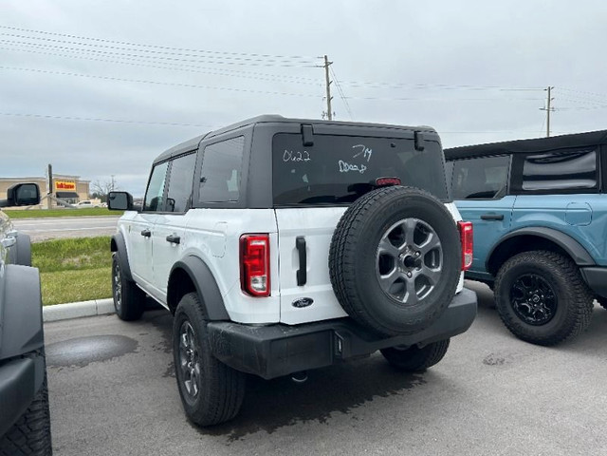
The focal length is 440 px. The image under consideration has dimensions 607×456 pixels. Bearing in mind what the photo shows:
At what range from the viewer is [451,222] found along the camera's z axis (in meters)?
2.67

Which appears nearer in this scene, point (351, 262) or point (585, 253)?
point (351, 262)

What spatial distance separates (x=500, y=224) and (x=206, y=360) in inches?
140

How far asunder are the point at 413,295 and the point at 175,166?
95.2 inches

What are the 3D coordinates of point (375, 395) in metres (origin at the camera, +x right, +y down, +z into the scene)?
(0.54, 1.26, 3.31)

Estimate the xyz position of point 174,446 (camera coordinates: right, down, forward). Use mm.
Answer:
(-784, 1335, 2676)

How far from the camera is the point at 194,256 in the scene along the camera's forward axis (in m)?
2.95

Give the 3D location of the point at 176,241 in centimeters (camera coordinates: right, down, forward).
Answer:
(-95, 10, 328)

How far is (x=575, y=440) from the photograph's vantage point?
8.68 ft

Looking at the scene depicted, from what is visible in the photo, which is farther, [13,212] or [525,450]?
[13,212]

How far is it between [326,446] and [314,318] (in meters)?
0.80

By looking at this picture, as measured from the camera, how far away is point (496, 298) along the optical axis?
15.2 feet

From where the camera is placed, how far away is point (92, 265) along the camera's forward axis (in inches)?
335

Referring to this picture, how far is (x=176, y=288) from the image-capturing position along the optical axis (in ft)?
10.9

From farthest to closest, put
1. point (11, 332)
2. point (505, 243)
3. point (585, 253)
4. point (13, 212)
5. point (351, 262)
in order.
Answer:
point (13, 212) → point (505, 243) → point (585, 253) → point (351, 262) → point (11, 332)

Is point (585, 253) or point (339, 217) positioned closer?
point (339, 217)

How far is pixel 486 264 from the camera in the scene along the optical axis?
4938 millimetres

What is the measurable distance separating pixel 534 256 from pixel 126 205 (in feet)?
13.8

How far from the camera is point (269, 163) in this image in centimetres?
256

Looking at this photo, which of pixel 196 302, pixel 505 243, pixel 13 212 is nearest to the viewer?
pixel 196 302

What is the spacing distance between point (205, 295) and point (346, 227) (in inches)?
37.9

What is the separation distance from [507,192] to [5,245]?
4662mm

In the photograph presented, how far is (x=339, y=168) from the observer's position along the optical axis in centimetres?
279
